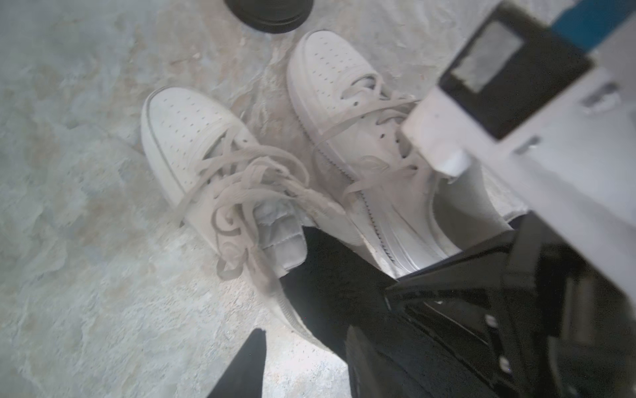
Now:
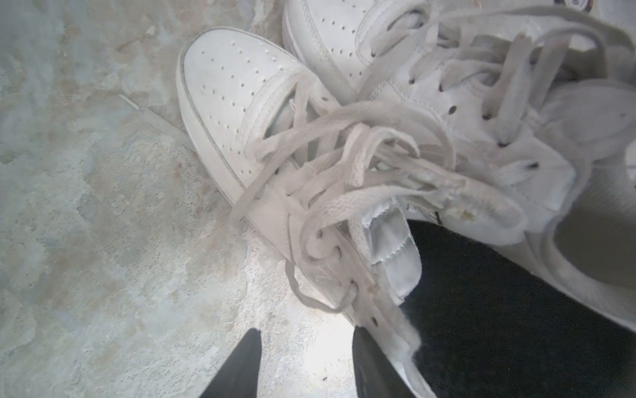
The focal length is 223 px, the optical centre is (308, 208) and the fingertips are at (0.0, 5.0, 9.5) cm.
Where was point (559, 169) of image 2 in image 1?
[425, 170]
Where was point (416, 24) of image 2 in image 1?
[370, 85]
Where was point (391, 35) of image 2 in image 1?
[352, 88]
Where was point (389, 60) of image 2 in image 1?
[350, 103]
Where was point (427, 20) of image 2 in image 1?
[376, 84]
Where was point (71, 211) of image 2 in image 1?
[113, 171]
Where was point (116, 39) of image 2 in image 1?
[170, 57]
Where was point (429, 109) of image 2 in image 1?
[370, 133]
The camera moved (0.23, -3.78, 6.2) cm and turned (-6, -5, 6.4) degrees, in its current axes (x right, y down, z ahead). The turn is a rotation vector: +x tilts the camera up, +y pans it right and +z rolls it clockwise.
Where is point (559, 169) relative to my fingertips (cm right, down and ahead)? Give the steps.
Same point in image 1: (425, 170)
Lens distortion: small
With the camera's turn undone = (425, 170) rotated by (6, 5, -6.4) degrees = (448, 128)
Parallax in x = 448 - 559 = -111 px
Pixels from centre = 448 - 308 = 140 px
Depth = (focal length * move right - pixels from centre * move ahead) / parallax = (223 * 0.23 - 140 * 6.2) / (-111) = (51.29 - 868) / (-111) = -816.71 / (-111) = 7.4 cm
Right of the camera = (x - centre x) * depth / focal length = (559 - 308) * 7.4 / 223 = 8.3 cm
Down from the camera = (y - centre y) * depth / focal length = (169 - 208) * 7.4 / 223 = -1.3 cm
From the fingertips = (right, down, depth) - fingertips = (8.3, -1.3, 7.4) - (0.0, 5.0, 9.5) = (8.3, -6.3, -2.1) cm
If I closed now, would that point be between the fingertips? no
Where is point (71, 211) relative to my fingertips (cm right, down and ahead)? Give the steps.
Same point in image 1: (113, 171)
Lens distortion: small
With the camera's turn undone = (113, 171) rotated by (6, 5, -6.4) degrees = (138, 170)
Parallax in x = 138 - 71 = 67 px
Pixels from centre = 138 - 308 = -170 px
Depth = (focal length * move right - pixels from centre * move ahead) / parallax = (223 * 0.23 - (-170) * 6.2) / 67 = (51.29 - (-1054)) / 67 = 1105.29 / 67 = 16.5 cm
Right of the camera: about -17.7 cm
Down from the camera: about 0.1 cm
From the fingertips = (right, down, depth) - fingertips = (-17.7, 0.1, 16.5) - (0.0, 5.0, 9.5) = (-17.7, -4.9, 7.0) cm
If I closed now, would that point be between the fingertips? no
